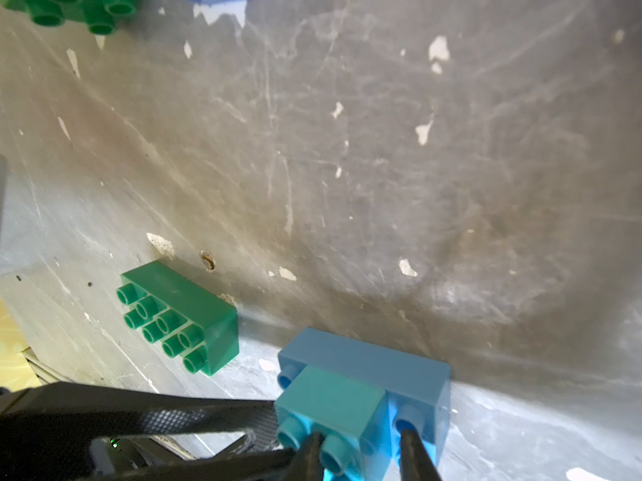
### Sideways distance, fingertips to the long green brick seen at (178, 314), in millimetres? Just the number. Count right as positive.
-82

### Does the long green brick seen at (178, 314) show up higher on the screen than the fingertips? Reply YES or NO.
YES.

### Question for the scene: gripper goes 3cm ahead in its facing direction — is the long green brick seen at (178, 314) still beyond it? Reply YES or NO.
YES.

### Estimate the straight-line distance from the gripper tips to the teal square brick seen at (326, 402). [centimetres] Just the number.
1.8

